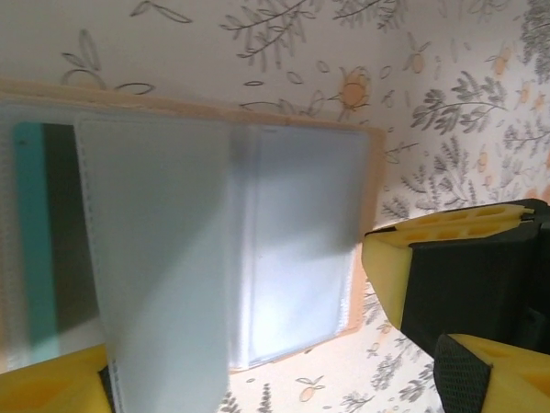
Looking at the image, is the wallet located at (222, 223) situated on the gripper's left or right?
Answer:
Left.
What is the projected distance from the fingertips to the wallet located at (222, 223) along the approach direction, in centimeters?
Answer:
3.8 centimeters.
